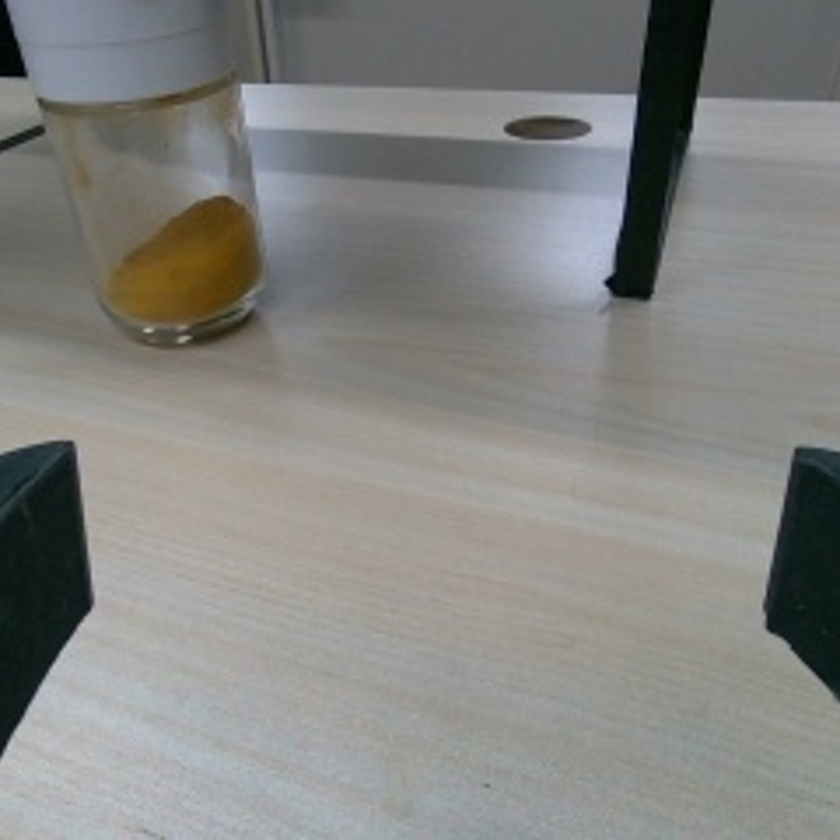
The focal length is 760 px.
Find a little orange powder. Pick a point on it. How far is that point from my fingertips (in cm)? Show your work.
Where the fingertips would meet: at (414, 464), depth ≈ 11.2 cm
Little orange powder: at (190, 267), depth ≈ 26.9 cm
Ahead = object depth − fingertip depth = 26.9 − 11.2 = 15.7 cm
Right of the fingertips ≈ -6.6 cm
Down from the fingertips ≈ -6.0 cm
Distance = √(ahead² + right² + down²) = √(15.7² + (-6.6)² + (-6.0)²) = 18.1 cm
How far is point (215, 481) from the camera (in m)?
0.22
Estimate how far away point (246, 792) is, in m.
0.14
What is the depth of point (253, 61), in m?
1.76
